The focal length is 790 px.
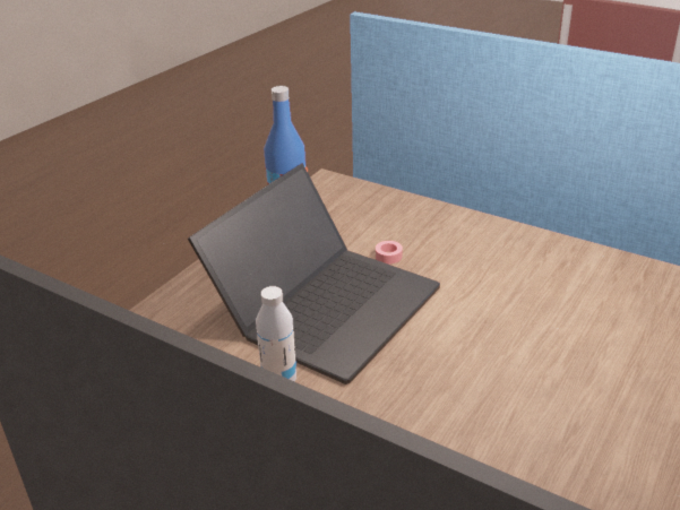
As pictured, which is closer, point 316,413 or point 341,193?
point 316,413

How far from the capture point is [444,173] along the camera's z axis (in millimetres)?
1813

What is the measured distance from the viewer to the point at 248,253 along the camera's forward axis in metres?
1.32

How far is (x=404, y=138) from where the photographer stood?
1825mm

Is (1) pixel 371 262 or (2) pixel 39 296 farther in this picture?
(1) pixel 371 262

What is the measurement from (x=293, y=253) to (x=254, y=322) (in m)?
0.16

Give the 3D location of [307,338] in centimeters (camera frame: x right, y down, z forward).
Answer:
(-5.3, 13.6, 127.7)

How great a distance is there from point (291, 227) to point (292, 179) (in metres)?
0.09

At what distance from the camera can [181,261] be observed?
2.90 m

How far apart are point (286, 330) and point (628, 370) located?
530 millimetres

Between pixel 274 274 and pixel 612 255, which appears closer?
pixel 274 274

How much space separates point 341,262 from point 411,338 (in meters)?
0.24

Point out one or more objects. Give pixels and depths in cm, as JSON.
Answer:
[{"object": "laptop", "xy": [310, 275], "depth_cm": 141.6}, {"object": "bottle", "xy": [275, 335], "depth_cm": 114.1}]

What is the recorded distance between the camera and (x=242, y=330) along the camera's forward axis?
1287 millimetres

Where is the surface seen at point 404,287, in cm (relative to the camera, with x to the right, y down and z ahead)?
(11.4, 5.8, 138.8)

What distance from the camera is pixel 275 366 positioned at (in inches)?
46.25

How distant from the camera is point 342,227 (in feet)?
5.20

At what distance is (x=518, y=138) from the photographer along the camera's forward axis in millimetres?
1666
